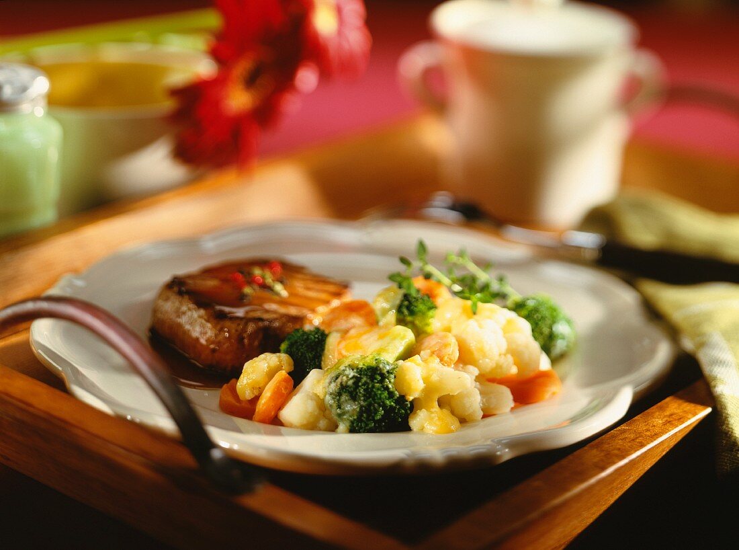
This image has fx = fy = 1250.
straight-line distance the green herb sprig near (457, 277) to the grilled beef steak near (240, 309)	9.8 cm
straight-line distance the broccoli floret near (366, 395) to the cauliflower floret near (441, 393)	3.0 cm
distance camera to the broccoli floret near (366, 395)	46.4 cm
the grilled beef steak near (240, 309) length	8.6 cm
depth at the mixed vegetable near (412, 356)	49.3 cm
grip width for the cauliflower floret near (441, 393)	3.0 cm
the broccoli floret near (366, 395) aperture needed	3.6 cm
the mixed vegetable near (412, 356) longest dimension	14.3 cm
